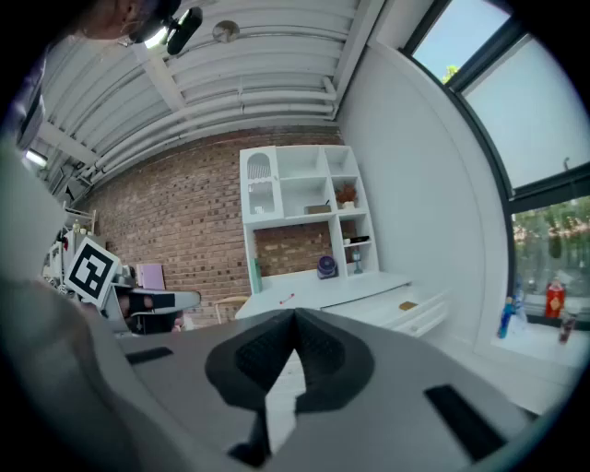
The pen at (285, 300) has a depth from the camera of 28.2 inches.
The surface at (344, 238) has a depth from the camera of 42.3 inches.
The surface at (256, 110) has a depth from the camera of 46.0 inches.
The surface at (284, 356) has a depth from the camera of 3.4 inches.
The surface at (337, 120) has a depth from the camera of 56.9 inches.
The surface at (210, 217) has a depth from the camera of 49.0 inches.
